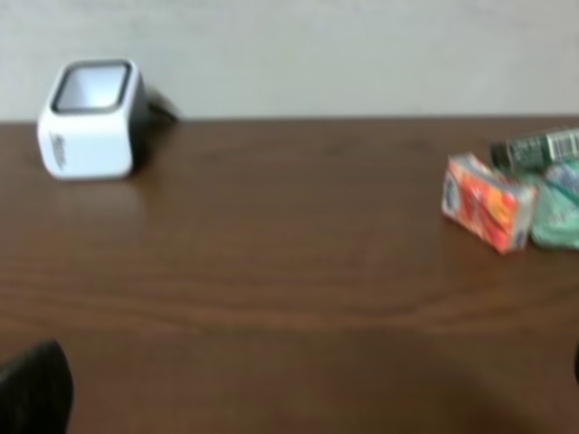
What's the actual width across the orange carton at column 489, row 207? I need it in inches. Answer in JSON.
{"answer_in": 2.0}
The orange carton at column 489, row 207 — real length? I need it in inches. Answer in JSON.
{"answer_in": 2.8}
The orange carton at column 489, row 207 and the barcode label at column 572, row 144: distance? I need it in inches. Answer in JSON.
{"answer_in": 3.4}
